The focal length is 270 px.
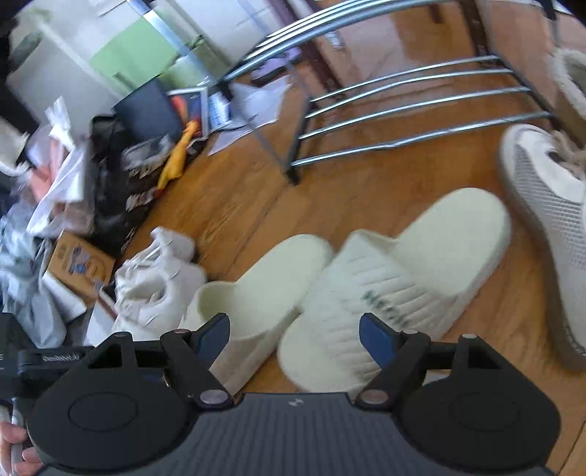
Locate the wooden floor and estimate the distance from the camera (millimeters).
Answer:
(227, 204), 506 millimeters

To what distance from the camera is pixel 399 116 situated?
38.3 centimetres

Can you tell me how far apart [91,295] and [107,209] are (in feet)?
0.76

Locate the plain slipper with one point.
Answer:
(256, 289)

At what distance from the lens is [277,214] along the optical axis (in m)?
0.41

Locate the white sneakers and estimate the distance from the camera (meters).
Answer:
[158,282], 0.377 meters

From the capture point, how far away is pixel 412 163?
0.32m

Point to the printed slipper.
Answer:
(399,286)

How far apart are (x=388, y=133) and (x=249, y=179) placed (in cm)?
27.2

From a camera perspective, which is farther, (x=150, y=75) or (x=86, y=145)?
(x=150, y=75)

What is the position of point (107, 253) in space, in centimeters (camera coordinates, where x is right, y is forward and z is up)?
(-55.9, 68.0, -0.3)

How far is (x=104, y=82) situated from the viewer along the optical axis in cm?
61.8

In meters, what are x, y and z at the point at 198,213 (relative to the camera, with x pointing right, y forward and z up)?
(-0.204, 0.558, 0.084)

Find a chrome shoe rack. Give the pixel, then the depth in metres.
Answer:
[421, 106], 0.365 metres

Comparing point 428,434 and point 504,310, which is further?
point 504,310

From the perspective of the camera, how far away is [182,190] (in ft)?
2.26

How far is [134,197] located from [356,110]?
602mm

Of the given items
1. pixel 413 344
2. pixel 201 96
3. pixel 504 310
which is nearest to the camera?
pixel 413 344

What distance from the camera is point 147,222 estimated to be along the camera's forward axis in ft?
2.39

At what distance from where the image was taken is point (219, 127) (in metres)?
0.79

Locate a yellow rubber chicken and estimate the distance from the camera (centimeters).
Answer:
(177, 161), 73.0 centimeters

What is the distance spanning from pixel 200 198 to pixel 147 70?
75.5 cm

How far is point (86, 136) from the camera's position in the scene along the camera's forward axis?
0.63 meters
